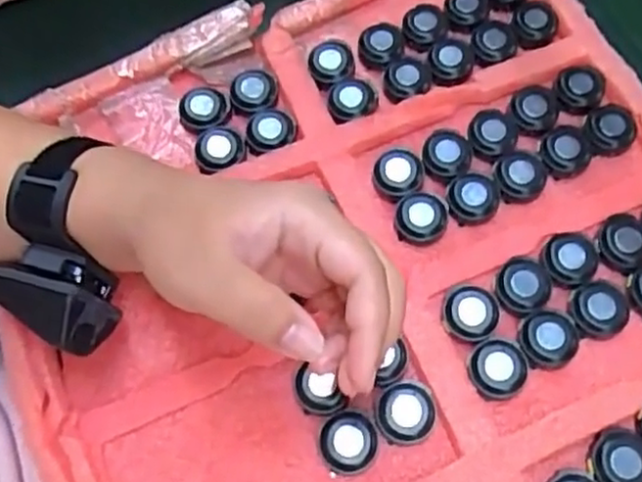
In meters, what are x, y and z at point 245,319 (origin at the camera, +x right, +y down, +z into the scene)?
(-0.027, 0.028, 0.246)

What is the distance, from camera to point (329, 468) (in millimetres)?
342

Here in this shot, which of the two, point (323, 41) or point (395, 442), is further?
point (323, 41)

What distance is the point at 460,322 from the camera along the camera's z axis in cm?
36.0

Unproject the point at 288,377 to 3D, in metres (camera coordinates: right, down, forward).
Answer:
(-0.017, 0.071, 0.361)

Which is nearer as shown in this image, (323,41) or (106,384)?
(106,384)

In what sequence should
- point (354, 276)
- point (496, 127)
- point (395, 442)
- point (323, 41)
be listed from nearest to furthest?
1. point (354, 276)
2. point (395, 442)
3. point (496, 127)
4. point (323, 41)

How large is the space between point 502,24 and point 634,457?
0.872ft

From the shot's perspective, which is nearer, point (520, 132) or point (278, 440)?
point (278, 440)

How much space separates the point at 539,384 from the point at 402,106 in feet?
0.585

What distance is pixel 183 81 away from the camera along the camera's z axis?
0.436 meters

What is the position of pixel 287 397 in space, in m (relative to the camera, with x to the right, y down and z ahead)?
(-0.017, 0.080, 0.358)

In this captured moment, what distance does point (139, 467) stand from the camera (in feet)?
1.141

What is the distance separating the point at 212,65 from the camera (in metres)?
0.437

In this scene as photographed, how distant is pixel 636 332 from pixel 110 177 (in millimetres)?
274

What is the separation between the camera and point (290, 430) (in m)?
0.350

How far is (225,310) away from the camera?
24.7cm

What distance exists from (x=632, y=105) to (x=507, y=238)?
0.115 meters

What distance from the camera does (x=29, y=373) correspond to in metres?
0.359

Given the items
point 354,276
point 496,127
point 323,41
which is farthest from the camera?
point 323,41

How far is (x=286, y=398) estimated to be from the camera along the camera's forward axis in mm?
358

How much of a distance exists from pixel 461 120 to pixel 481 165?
0.103ft

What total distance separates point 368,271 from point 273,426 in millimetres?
129
